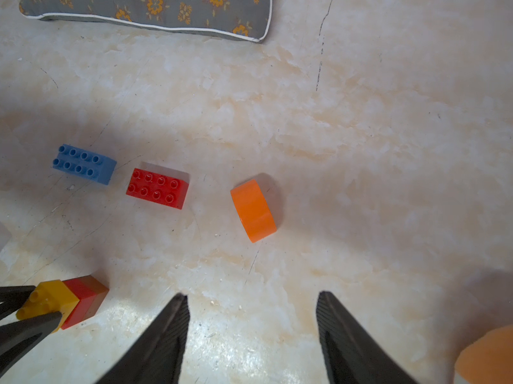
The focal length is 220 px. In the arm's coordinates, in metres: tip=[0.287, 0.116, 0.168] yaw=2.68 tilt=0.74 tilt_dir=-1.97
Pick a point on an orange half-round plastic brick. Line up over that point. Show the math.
Orange half-round plastic brick: at (251, 207)
Where the gripper would land: (258, 276)
Gap right in the picture ≈ -0.007 m
Gap up in the picture ≈ 0.068 m
Picture right, in the arm's axes = (cos(yaw), sin(yaw)) = (cos(2.68), sin(2.68)) = (-0.895, 0.445)
Picture up, in the arm's axes = (-sin(yaw), cos(yaw)) = (-0.445, -0.895)
Move = gap right × picture right + gap up × picture up = -0.007 × (-0.895, 0.445) + 0.068 × (-0.445, -0.895) = (-0.024, -0.064) m
Target = tip + move = (0.287, 0.116) + (-0.024, -0.064) = (0.263, 0.052) m
Length of the move = √((-0.024)² + (-0.064)²) = 0.068 m
Lined up before the move (within 0.02 m)? 0.068 ≥ 0.02, so no
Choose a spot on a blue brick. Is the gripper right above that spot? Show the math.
Blue brick: at (91, 165)
Where the gripper would land: (258, 276)
Gap right in the picture ≈ -0.208 m
Gap up in the picture ≈ 0.120 m
Picture right, in the arm's axes = (cos(yaw), sin(yaw)) = (cos(2.68), sin(2.68)) = (-0.895, 0.445)
Picture up, in the arm's axes = (-sin(yaw), cos(yaw)) = (-0.445, -0.895)
Move = gap right × picture right + gap up × picture up = -0.208 × (-0.895, 0.445) + 0.120 × (-0.445, -0.895) = (0.133, -0.200) m
Target = tip + move = (0.287, 0.116) + (0.133, -0.200) = (0.420, -0.084) m
Length of the move = √(0.133² + (-0.200)²) = 0.240 m
Lined up (within 0.02 m)? 0.240 ≥ 0.02, so no
